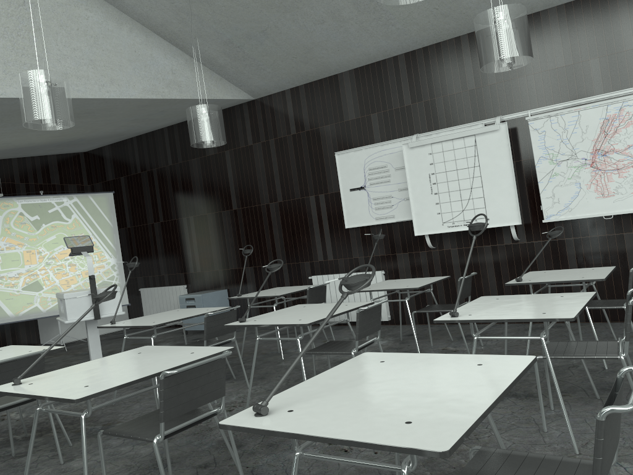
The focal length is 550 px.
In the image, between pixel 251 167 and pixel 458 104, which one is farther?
pixel 251 167

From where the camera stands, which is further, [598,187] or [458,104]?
[458,104]

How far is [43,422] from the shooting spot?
4.25m

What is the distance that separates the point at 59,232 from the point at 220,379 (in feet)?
21.7

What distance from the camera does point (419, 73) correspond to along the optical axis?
6473 millimetres

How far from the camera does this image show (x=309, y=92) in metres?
7.32

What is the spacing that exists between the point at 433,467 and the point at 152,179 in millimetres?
7480

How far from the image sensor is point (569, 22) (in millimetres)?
5590

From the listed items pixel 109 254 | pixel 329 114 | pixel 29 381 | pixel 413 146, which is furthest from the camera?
pixel 109 254

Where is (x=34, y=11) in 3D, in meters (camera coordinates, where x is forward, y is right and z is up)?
(5.20, -2.68, 2.14)

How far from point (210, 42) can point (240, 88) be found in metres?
1.06

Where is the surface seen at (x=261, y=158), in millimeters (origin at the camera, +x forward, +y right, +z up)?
(7794, -778, 1129)

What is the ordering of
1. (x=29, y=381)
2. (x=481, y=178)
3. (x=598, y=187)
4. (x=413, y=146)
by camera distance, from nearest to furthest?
1. (x=29, y=381)
2. (x=598, y=187)
3. (x=481, y=178)
4. (x=413, y=146)

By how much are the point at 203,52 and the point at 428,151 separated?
301 cm

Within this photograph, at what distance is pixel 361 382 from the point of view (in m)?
1.86

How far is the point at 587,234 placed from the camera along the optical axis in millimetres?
5557

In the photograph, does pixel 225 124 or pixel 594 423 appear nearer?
pixel 594 423

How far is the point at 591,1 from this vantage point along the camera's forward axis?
5.48m

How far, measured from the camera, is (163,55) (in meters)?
6.48

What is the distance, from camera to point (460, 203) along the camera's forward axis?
19.8 feet

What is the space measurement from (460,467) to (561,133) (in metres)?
4.00

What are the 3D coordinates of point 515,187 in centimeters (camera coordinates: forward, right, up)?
(570, 207, 52)

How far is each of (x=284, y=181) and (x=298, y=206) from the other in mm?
418
